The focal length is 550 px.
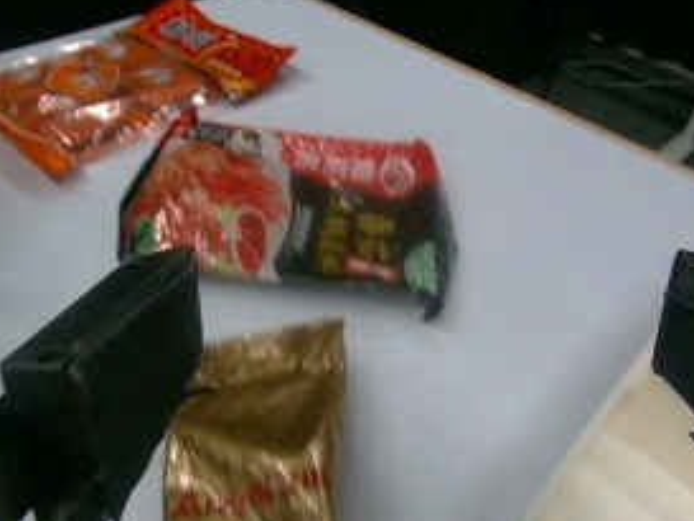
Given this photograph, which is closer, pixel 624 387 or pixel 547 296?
pixel 624 387

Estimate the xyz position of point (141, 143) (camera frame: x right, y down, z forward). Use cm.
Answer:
(-16.1, -9.2, 43.9)

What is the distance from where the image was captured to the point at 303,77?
528mm

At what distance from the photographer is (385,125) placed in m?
0.476

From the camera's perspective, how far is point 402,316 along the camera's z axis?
1.085 feet

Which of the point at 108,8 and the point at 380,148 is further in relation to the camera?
the point at 108,8

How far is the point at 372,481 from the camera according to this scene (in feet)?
0.854

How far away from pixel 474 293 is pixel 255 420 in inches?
6.43

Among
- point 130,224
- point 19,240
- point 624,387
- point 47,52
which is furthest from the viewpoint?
point 47,52

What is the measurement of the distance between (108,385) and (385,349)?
0.253m

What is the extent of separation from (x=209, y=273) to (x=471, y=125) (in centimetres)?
27.2

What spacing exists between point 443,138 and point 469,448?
0.277m

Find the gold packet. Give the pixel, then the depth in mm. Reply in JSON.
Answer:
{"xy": [260, 453], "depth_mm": 230}

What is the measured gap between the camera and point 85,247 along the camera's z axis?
35.9 centimetres

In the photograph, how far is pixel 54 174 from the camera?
1.338 feet

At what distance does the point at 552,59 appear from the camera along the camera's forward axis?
67.15 inches

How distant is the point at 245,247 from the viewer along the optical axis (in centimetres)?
32.3

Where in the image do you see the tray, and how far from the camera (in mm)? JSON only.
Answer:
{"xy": [649, 481], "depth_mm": 260}

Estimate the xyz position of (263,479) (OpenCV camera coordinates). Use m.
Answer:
(-0.033, 0.087, 0.223)
